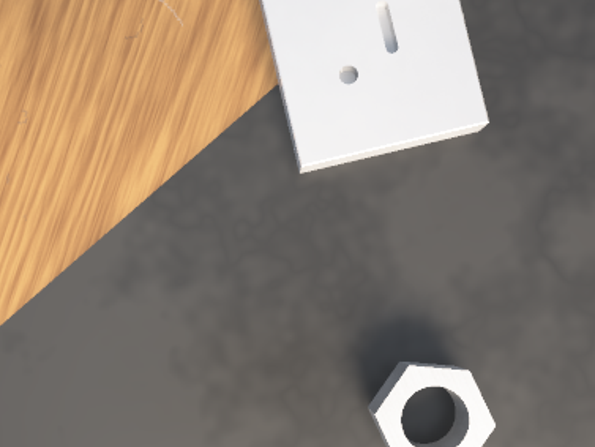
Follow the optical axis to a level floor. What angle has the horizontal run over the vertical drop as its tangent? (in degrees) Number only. 6
